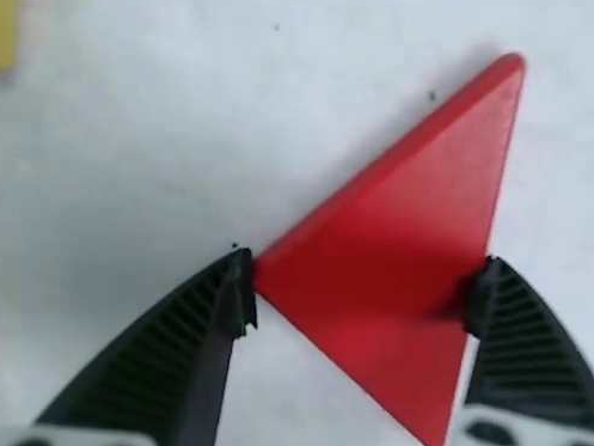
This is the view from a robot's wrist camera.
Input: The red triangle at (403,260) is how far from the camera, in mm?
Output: The depth is 116 millimeters.
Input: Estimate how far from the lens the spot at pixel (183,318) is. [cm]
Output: I'd say 10.3 centimeters.
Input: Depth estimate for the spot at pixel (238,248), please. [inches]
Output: The spot at pixel (238,248) sits about 4.7 inches away.
